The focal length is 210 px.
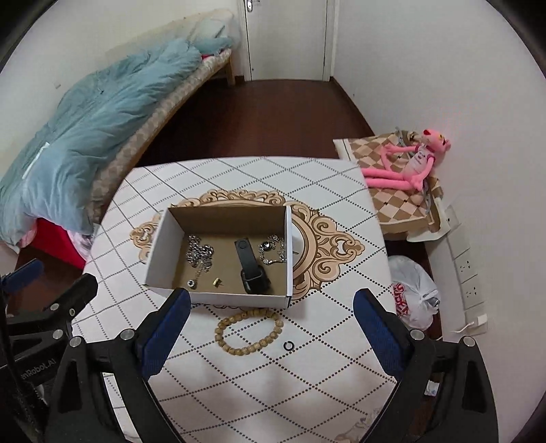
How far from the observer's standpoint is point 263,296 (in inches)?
8.36

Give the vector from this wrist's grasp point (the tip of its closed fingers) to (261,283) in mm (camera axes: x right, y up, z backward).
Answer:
(-14, -29, -129)

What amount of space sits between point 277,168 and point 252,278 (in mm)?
250

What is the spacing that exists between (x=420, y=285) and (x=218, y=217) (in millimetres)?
638

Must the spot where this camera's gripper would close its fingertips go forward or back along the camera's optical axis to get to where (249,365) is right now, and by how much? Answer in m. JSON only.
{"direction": "forward", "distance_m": 0.102}

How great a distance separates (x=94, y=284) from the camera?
0.361 feet

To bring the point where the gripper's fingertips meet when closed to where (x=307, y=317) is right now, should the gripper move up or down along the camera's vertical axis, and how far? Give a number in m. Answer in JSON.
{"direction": "down", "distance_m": 0.078}

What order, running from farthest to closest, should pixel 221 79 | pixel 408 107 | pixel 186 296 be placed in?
pixel 221 79
pixel 408 107
pixel 186 296

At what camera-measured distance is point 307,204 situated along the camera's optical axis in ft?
1.190

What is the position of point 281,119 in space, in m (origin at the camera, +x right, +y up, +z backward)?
(0.069, 0.801, -1.356)

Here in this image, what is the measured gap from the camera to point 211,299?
0.239 m

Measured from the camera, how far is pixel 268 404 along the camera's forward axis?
20.1 centimetres

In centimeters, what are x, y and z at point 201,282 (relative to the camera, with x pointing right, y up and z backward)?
(-10.3, -7.5, -29.3)

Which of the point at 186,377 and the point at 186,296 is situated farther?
the point at 186,377

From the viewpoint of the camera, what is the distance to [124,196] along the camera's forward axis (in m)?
0.401

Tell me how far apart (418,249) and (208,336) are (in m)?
0.837

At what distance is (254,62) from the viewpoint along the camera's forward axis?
1.708 metres

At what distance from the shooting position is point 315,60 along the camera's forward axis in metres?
1.645

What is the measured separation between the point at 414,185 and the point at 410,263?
10.74 inches

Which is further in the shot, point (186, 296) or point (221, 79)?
point (221, 79)

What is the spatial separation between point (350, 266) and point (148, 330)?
0.939 feet

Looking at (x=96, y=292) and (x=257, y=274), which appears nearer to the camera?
(x=96, y=292)

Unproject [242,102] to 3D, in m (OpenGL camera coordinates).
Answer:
(-0.249, 1.118, -1.563)

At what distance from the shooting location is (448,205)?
541mm

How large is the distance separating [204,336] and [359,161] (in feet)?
2.540

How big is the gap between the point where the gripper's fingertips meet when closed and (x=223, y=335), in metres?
0.174

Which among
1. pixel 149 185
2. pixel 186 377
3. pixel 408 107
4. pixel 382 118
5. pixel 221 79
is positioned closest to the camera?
pixel 186 377
